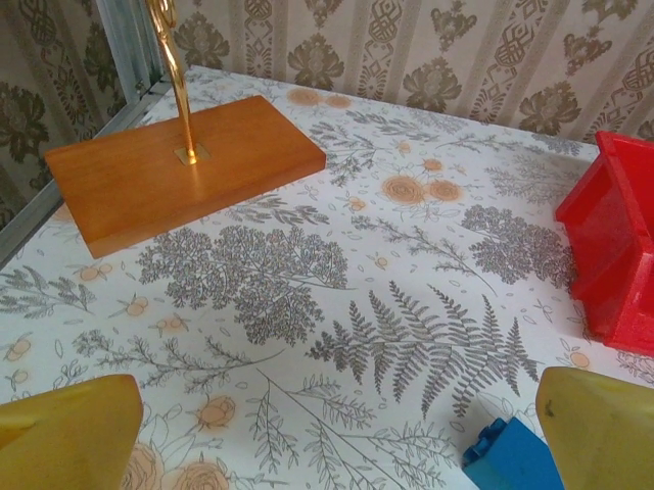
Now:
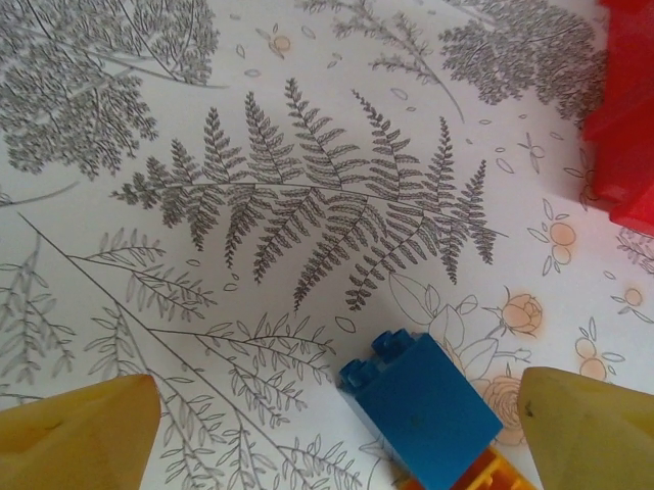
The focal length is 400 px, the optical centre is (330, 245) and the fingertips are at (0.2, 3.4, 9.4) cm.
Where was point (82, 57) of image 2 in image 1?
[277, 279]
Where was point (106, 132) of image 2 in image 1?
[296, 318]
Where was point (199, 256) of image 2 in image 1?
[360, 388]
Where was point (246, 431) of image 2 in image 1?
out of view
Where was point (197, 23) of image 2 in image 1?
[334, 255]
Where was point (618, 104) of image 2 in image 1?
[588, 276]
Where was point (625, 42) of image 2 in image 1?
[580, 241]
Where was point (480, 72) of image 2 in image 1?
[498, 266]
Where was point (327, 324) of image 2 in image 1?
[445, 426]
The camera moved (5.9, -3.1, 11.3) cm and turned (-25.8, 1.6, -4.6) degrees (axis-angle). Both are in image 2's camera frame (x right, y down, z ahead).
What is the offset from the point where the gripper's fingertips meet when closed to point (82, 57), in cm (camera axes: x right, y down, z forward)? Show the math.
In image 1: (277, 279)
Lens distortion: small
With the camera's turn undone = (277, 279) rotated by (25.8, -1.6, 4.6) degrees = (266, 86)
Parallax in x = 266 - 82 = 184 px
Pixels from centre = 266 - 330 = -64 px
Depth = (focal length * move right - pixels from centre * move ahead) / parallax = (400 * 5.9 - (-64) * 11.3) / 184 = (2360 - (-723.2)) / 184 = 3083.2 / 184 = 16.8 cm
Right of the camera ~ -10.6 cm
Down from the camera ~ -8.0 cm
Offset = (right, down, depth) - fingertips = (-10.6, -8.0, 16.8) - (0.2, 3.4, 9.4) = (-10.8, -11.4, 7.4) cm
Between the fingers? no
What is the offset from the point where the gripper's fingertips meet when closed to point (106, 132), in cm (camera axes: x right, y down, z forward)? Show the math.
In image 1: (296, 318)
Lens distortion: small
With the camera's turn undone = (296, 318) rotated by (25.8, -1.6, 4.6) degrees = (285, 131)
Parallax in x = 285 - 106 = 179 px
Pixels from centre = 285 - 330 = -45 px
Depth = (focal length * move right - pixels from centre * move ahead) / parallax = (400 * 5.9 - (-45) * 11.3) / 179 = (2360 - (-508.5)) / 179 = 2868.5 / 179 = 16.0 cm
Right of the camera ~ -9.1 cm
Down from the camera ~ -4.6 cm
Offset = (right, down, depth) - fingertips = (-9.1, -4.6, 16.0) - (0.2, 3.4, 9.4) = (-9.3, -8.0, 6.6) cm
Between the fingers? no
